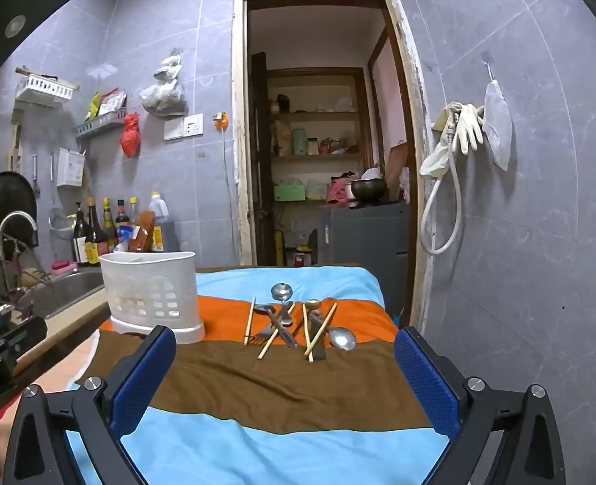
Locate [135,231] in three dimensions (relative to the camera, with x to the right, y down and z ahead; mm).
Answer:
(-605, -47, 836)

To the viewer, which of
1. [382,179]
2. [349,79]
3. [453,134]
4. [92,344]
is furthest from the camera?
[349,79]

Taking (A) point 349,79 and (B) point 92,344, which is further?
(A) point 349,79

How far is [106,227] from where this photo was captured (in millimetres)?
856

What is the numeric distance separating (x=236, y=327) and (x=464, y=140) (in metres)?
0.774

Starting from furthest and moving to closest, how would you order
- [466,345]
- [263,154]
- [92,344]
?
[263,154] → [466,345] → [92,344]

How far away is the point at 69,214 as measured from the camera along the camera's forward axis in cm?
79.0

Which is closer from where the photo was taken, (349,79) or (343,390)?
(343,390)

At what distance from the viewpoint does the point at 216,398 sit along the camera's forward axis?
224 millimetres

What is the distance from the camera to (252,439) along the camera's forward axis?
0.175 metres

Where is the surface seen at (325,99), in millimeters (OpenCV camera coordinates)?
(263, -1303, 2115)

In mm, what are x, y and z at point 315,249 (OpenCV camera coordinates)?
(130, 54, 1929)

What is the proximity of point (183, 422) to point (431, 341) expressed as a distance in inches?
44.59

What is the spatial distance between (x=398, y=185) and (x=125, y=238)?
4.596 ft

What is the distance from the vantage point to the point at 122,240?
835 mm

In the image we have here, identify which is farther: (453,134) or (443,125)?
(443,125)

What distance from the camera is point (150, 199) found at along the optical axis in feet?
3.105

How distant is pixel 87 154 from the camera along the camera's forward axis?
34.82 inches

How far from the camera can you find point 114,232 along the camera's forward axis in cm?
88.2

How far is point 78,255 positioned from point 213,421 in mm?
988

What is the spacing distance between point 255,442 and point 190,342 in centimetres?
21.5

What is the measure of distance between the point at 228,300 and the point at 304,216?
177.4 cm

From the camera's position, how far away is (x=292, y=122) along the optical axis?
2.172 meters
